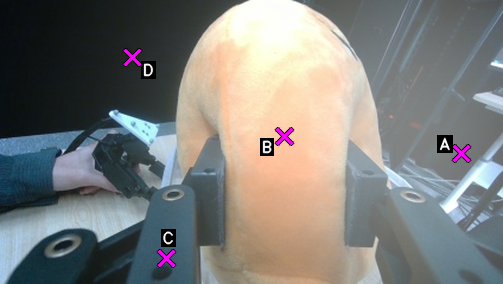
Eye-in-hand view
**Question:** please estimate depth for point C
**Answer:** 5.0 cm

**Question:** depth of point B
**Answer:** 7.8 cm

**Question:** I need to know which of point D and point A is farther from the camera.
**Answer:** point A

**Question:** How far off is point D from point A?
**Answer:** 199.6 cm

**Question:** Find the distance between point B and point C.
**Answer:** 4.6 cm

